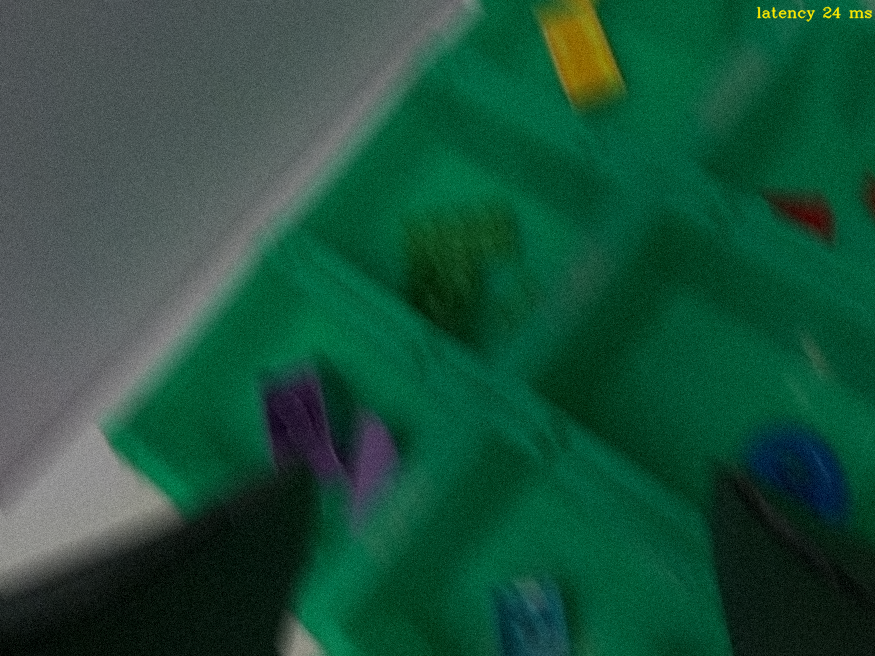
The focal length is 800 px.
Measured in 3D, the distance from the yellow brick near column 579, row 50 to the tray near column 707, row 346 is 19.0cm.
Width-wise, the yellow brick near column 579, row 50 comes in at 3.3cm.
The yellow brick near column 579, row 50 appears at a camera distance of 45.2cm.
